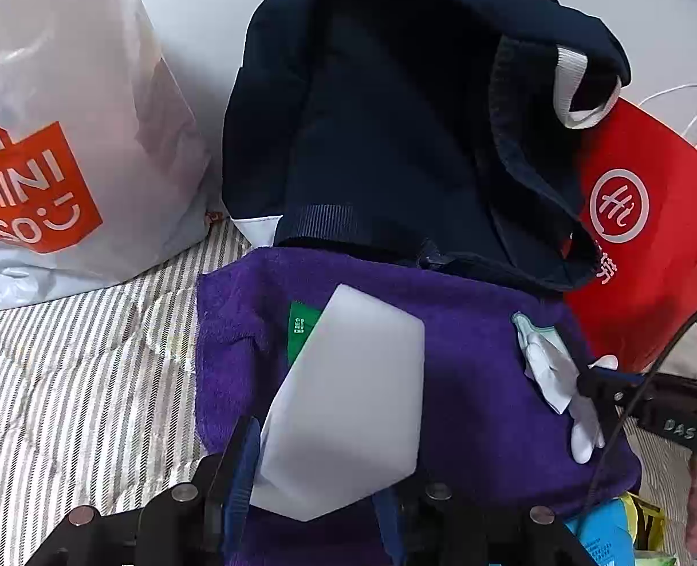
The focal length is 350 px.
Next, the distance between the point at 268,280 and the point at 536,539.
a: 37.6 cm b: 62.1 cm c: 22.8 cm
c: 22.8 cm
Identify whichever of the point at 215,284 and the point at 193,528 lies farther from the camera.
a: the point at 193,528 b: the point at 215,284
b: the point at 215,284
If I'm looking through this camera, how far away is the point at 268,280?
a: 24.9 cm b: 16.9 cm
a: 24.9 cm
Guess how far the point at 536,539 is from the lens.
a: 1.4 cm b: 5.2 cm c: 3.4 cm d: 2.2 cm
b: 5.2 cm
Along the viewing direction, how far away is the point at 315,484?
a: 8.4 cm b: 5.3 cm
a: 8.4 cm
